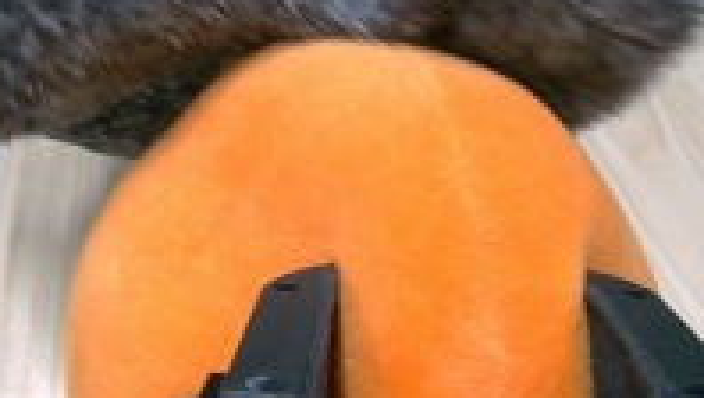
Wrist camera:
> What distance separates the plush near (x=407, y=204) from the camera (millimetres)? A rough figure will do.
96
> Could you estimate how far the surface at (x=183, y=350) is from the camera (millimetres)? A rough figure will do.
100
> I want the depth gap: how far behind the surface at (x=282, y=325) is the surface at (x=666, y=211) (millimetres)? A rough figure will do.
208
